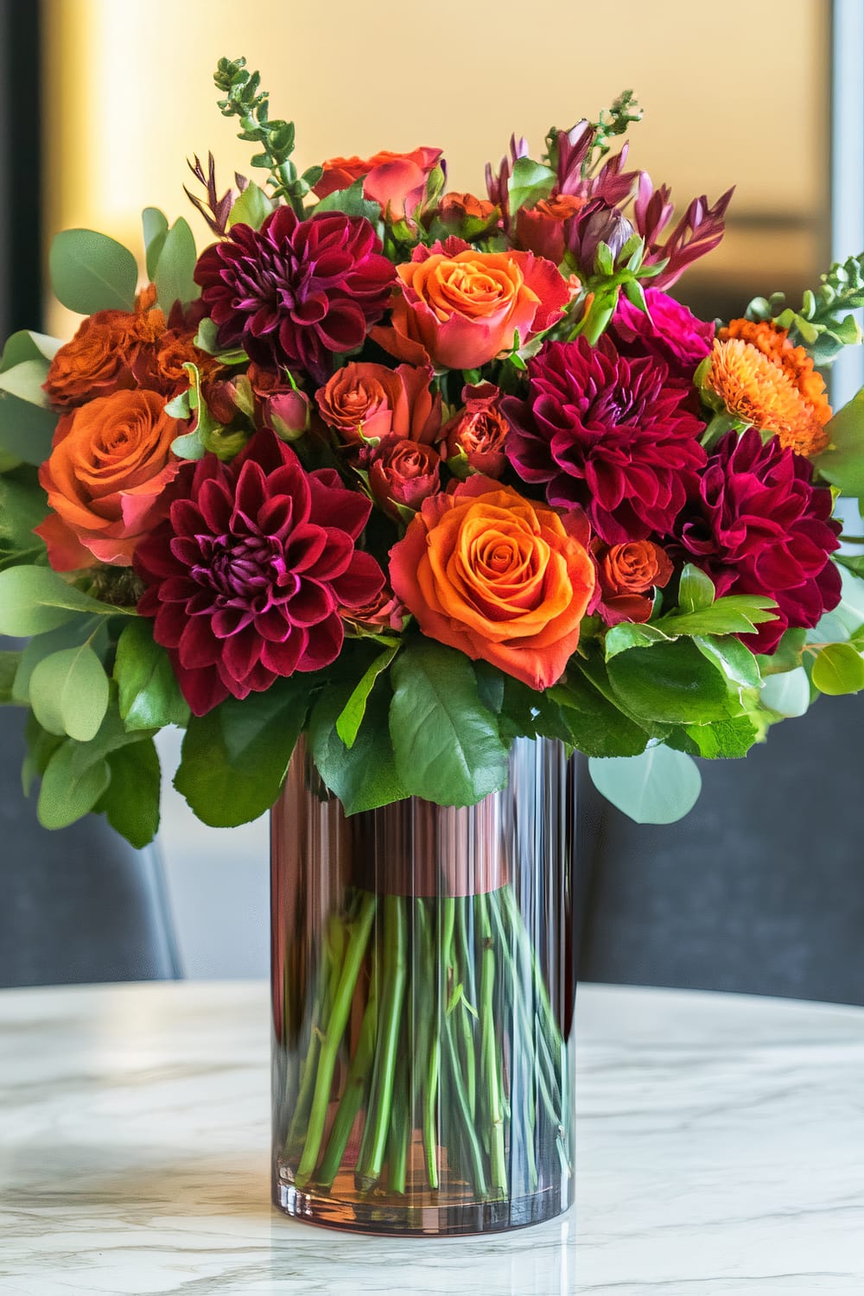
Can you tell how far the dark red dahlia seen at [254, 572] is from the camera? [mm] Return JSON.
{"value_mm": 831}
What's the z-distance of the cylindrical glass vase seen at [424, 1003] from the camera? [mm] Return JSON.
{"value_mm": 920}
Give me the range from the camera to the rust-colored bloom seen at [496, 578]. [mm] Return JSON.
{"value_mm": 835}
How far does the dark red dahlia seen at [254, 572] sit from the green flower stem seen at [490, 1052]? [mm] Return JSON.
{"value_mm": 235}
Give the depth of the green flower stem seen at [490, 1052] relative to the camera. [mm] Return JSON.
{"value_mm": 925}
